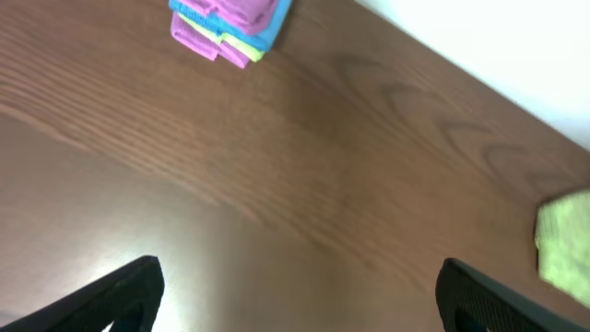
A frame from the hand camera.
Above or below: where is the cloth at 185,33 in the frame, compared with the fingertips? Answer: Above
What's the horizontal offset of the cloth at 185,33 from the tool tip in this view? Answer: Left by 13.7 cm
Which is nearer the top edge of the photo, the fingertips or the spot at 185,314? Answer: The fingertips
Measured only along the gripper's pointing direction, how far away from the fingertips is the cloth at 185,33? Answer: 32.9 cm
